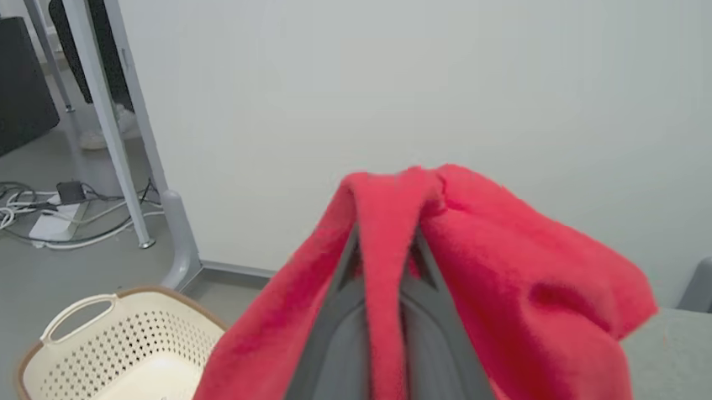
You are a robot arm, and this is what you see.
* **pixel (272, 86)–the cream perforated basket at (143, 344) distance (centimeters):** 51.5
* **nearest to cam (the white panel at (445, 44)|the cream perforated basket at (143, 344)):** white panel
* **distance from pixel (245, 207) to the white panel at (445, 44) (centimeters):** 48.3
* **pixel (135, 81) ↔ pixel (597, 111) distance (centimeters):** 74.7
